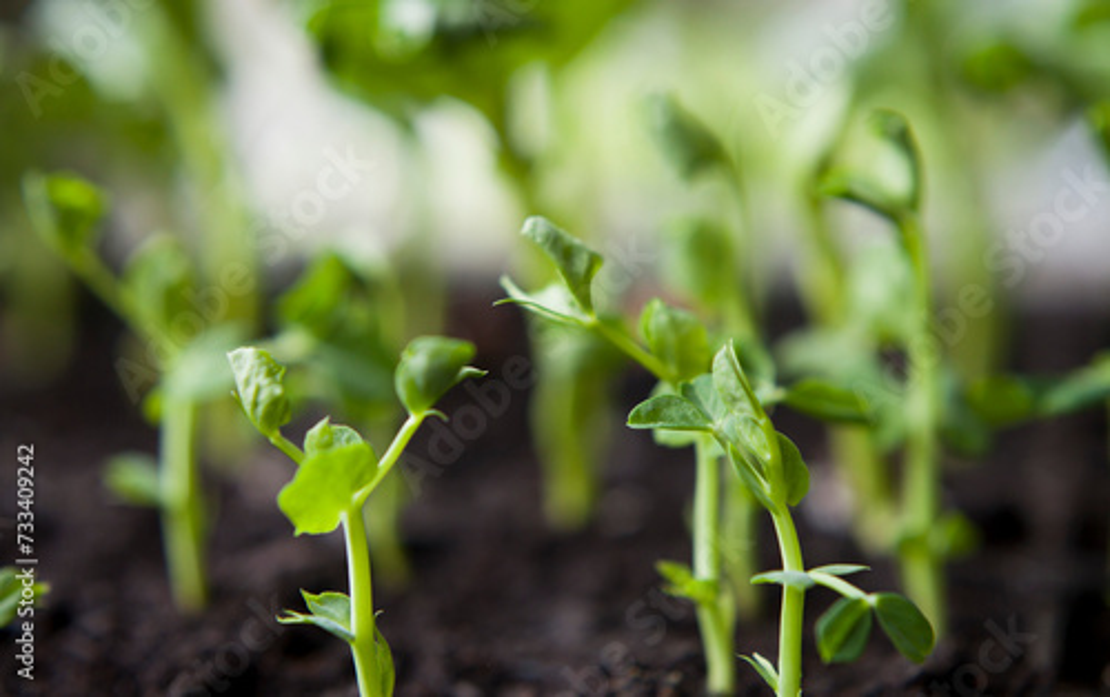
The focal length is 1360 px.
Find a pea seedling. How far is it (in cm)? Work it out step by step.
Position in the image: (167, 360)
Opposite edges: (87, 183), (203, 604)
Apparent size = sqrt((203 - 87)^2 + (604 - 183)^2) = 437 px
Actual size ≈ 6.9 cm
Distance from the camera = focal length * actual size / apparent size = 1360 * 6.9 / 437 = 21.5 cm
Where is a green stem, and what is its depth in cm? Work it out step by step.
Position in the image: (922, 445)
Opposite edges: (913, 218), (940, 631)
Apparent size = sqrt((940 - 913)^2 + (631 - 218)^2) = 414 px
Actual size ≈ 6.3 cm
Distance from the camera = focal length * actual size / apparent size = 1360 * 6.3 / 414 = 20.7 cm
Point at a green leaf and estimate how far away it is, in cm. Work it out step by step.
Position in the image: (163, 287)
Opposite edges: (149, 240), (180, 347)
Apparent size = sqrt((180 - 149)^2 + (347 - 240)^2) = 111 px
Actual size ≈ 1.7 cm
Distance from the camera = focal length * actual size / apparent size = 1360 * 1.7 / 111 = 20.8 cm
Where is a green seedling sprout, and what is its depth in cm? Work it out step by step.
Position in the image: (902, 205)
Opposite edges: (880, 112), (937, 631)
Apparent size = sqrt((937 - 880)^2 + (631 - 112)^2) = 522 px
Actual size ≈ 7.7 cm
Distance from the camera = focal length * actual size / apparent size = 1360 * 7.7 / 522 = 20.1 cm
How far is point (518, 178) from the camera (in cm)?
24.5
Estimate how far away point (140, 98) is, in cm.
31.9
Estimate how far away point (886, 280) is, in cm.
21.2
